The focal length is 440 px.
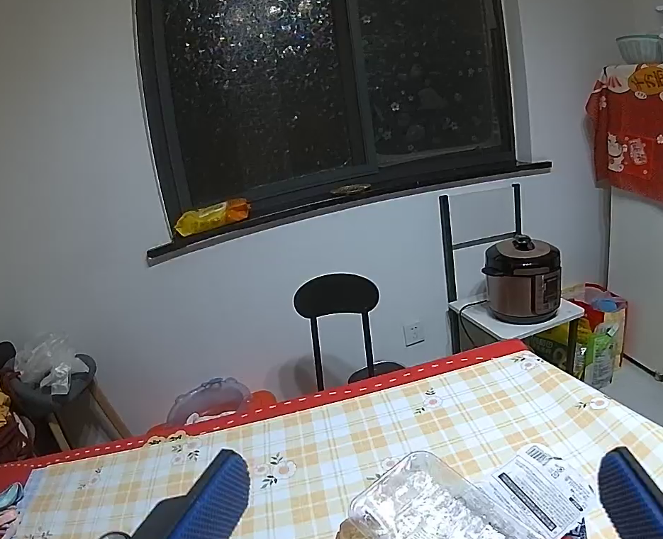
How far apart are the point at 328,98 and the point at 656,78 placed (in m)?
1.220

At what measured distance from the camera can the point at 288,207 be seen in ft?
4.842

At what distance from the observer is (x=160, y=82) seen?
1.310 m

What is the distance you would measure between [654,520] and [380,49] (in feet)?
5.585

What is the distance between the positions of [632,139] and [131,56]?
1.833 meters

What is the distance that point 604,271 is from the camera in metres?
1.888

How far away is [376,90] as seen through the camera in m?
1.553

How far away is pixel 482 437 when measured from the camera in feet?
1.843

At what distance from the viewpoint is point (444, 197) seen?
158.0 centimetres

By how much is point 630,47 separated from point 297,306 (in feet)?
5.323

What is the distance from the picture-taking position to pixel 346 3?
1.408m

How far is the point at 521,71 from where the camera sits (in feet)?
5.103

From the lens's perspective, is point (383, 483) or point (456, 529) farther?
point (383, 483)

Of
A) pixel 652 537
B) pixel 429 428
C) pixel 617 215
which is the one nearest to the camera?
pixel 652 537

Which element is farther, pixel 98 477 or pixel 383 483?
pixel 98 477

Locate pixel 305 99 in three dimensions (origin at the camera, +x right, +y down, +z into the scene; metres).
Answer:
(-0.114, -0.602, 1.481)

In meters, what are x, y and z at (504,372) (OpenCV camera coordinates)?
(0.294, 0.174, 0.694)

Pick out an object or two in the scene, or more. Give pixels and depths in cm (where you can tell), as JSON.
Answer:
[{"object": "counter", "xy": [312, 446], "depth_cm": 63.3}, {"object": "white label sheet", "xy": [539, 496], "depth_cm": 35.2}, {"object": "clear plastic tray", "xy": [450, 535]}]
